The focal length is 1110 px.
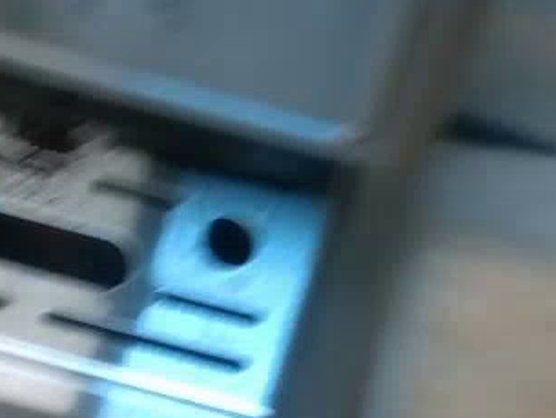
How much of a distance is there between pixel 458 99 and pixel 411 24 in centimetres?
8.9

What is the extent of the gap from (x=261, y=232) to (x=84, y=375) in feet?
0.24

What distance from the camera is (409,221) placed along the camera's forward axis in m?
0.43

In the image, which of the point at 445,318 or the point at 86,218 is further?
the point at 445,318

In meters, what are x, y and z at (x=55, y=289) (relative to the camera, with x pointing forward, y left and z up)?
(0.354, 0.071, -0.026)

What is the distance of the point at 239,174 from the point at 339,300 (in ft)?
0.18

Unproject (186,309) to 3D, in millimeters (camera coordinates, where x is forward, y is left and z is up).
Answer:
(354, 29, -32)

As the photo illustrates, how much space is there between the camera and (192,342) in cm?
35.0

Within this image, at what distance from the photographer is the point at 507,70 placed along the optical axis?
409mm

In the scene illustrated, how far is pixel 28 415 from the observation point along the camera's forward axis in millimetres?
365

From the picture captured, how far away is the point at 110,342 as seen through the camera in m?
0.35

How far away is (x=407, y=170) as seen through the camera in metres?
0.38

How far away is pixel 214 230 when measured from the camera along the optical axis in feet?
1.20

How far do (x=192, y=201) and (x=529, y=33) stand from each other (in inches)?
5.05

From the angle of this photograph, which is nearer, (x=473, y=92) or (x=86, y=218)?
(x=86, y=218)

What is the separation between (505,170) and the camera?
44.3 cm

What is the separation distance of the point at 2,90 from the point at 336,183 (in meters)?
0.12

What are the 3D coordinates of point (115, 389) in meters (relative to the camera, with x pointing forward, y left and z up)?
(0.343, 0.051, -0.056)

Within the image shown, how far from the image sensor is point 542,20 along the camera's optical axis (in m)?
0.38

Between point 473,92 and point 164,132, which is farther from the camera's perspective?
point 473,92

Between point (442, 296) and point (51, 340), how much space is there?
0.15m
